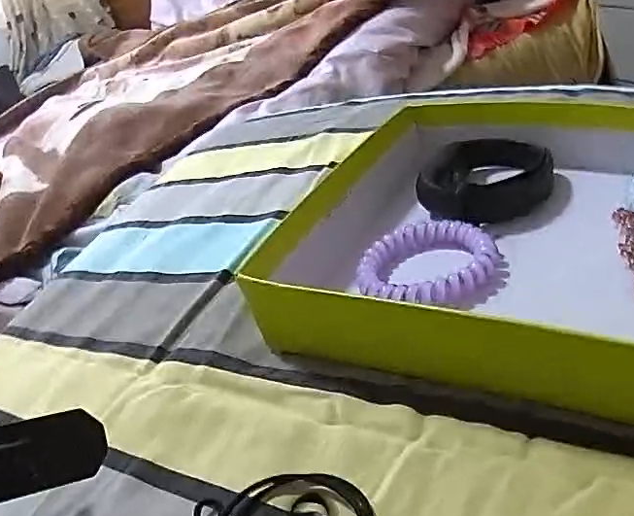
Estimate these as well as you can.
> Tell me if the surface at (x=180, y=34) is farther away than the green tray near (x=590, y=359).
Yes.
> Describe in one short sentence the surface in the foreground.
It is a fabric surface with wide stripes in yellow, grey and light blue, separated by dark bands.
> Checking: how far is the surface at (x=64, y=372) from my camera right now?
Somewhere near 25.9 cm.
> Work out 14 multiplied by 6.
It is 84
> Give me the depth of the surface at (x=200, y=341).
Looks like 23.7 cm.
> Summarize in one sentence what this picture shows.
A shallow yellow-green box holding a purple coil tie and a black ring-shaped item sits on striped fabric, with rumpled blankets behind it.
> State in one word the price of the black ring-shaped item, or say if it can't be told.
Unknown
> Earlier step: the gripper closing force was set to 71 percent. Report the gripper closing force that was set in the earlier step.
71 percent
